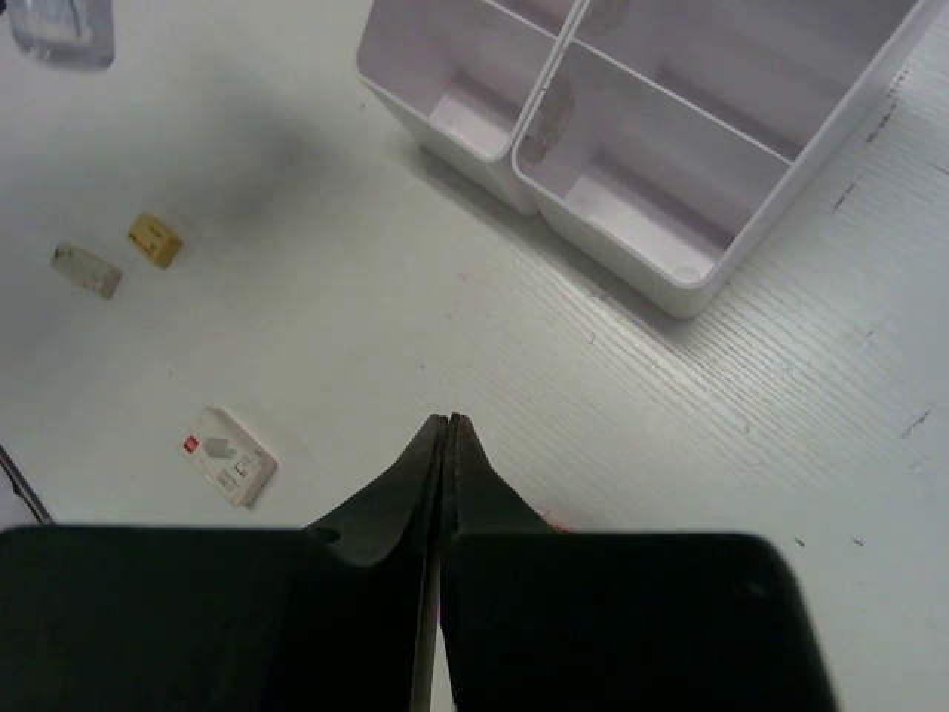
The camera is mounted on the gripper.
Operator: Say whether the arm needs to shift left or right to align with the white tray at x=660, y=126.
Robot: Right
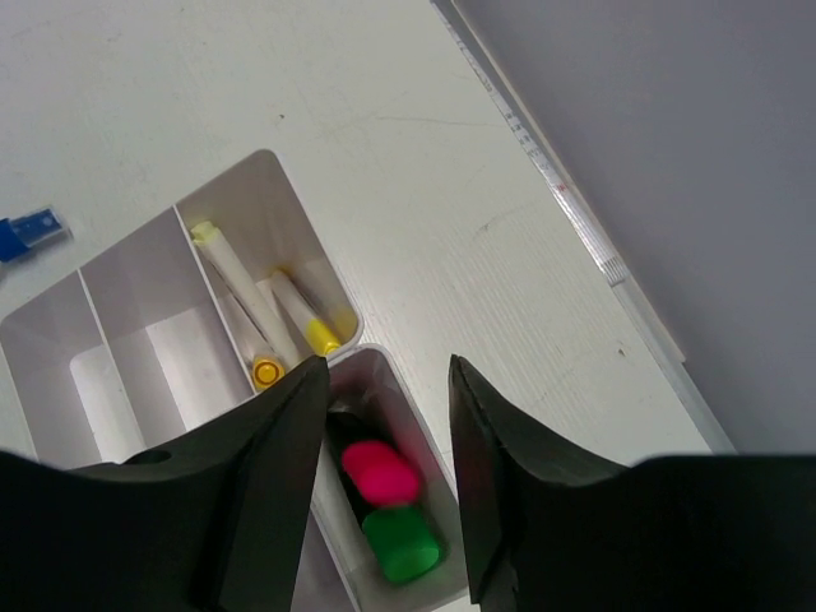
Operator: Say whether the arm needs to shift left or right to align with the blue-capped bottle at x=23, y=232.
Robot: Left
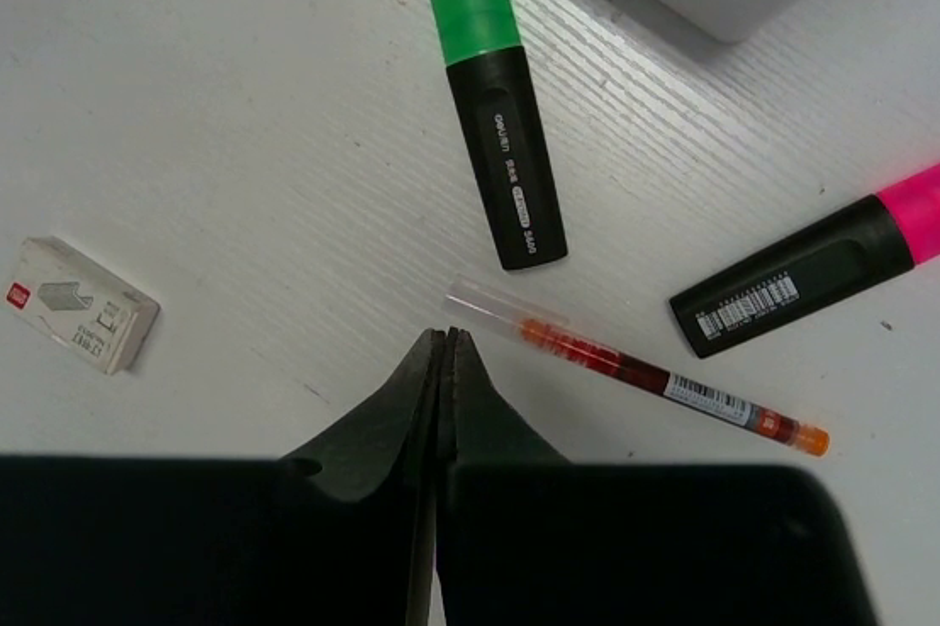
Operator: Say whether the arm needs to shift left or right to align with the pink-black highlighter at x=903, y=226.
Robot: Right
